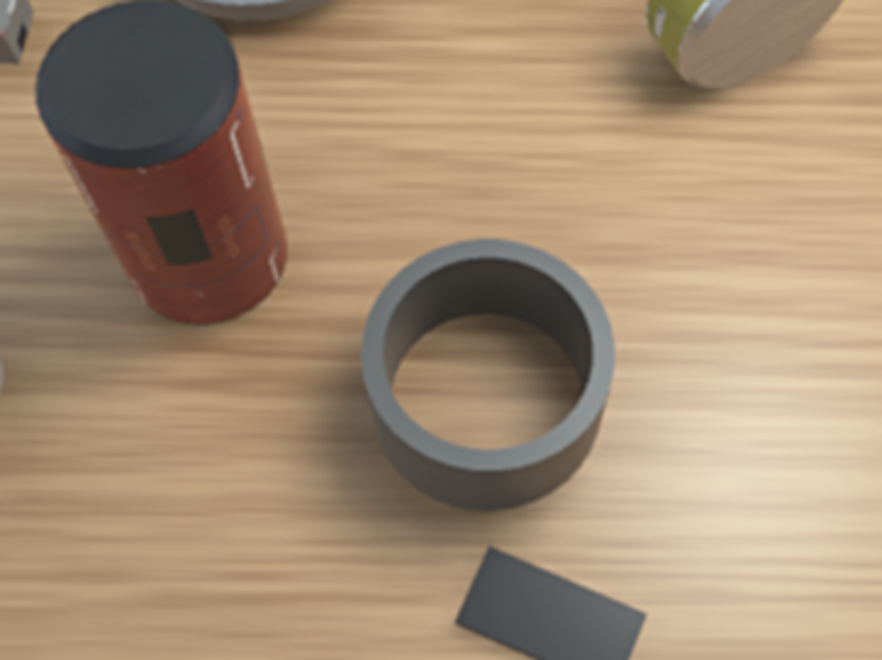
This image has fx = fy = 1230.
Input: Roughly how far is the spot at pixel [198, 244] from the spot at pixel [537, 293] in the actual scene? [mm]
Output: 128 mm.
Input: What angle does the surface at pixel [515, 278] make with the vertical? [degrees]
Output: 0°.
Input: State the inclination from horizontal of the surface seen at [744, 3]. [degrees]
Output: 89°.
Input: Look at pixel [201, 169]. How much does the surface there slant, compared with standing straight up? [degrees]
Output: 0°.
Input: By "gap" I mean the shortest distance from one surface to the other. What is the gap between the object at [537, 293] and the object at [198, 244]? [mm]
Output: 53 mm.
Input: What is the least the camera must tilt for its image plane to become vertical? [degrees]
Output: 64°.
